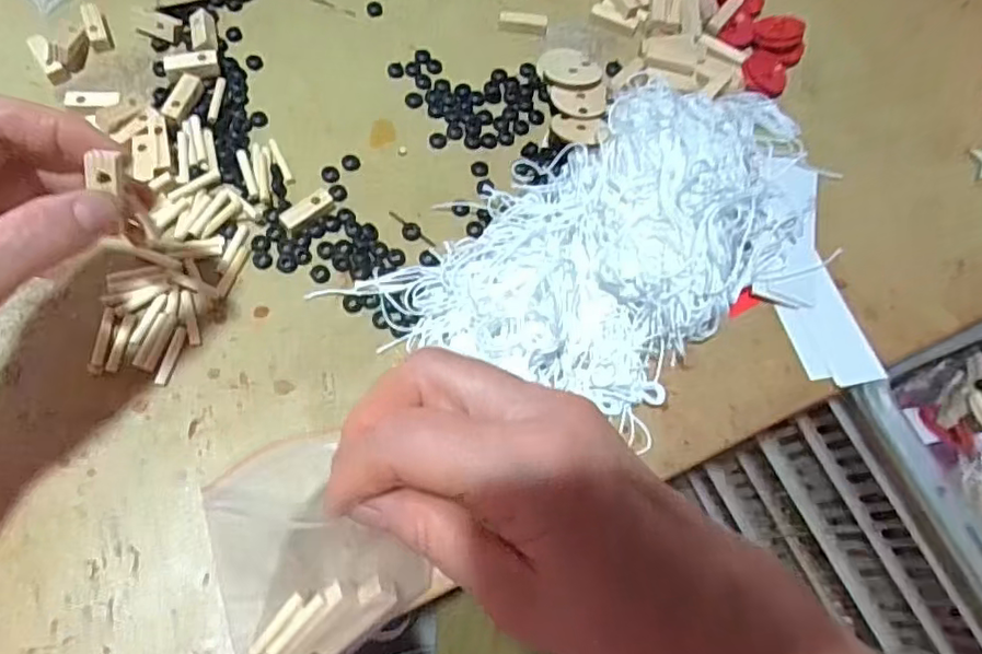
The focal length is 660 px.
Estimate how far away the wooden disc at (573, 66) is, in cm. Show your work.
Edges: (537, 60), (603, 75)
Real size ≈ 4.1 cm
Apparent size = √((603 - 537)² + (75 - 60)²) = 68 px
Depth = focal length × real size / apparent size = 660 × 4.1 / 68 = 39.8 cm
